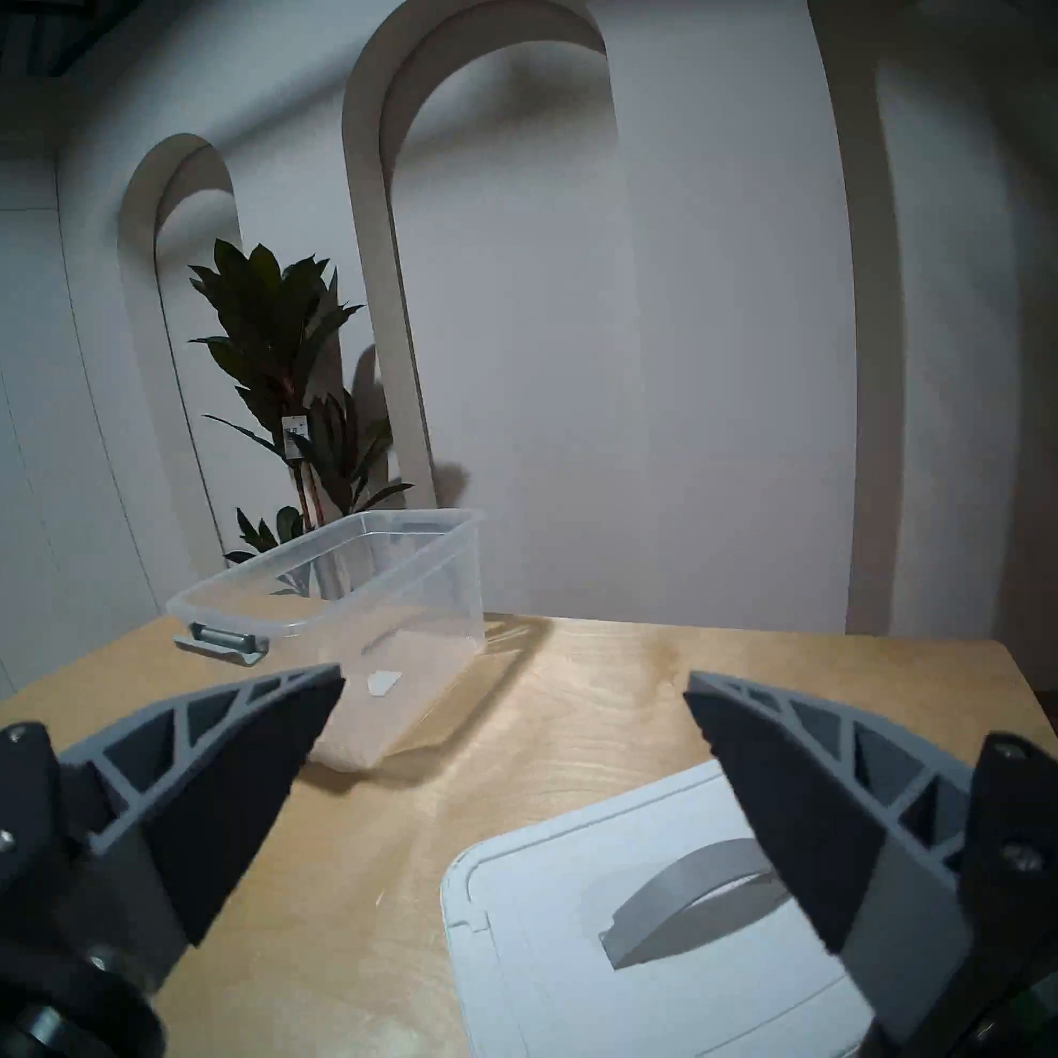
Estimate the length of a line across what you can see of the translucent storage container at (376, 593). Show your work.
Actual size ≈ 23.8 cm
Opposite edges: (287, 543), (449, 683)
Size in the image = √((449 − 287)² + (683 − 543)²) = 214 px
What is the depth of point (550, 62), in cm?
128.3
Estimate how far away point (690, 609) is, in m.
1.463
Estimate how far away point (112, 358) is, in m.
2.110
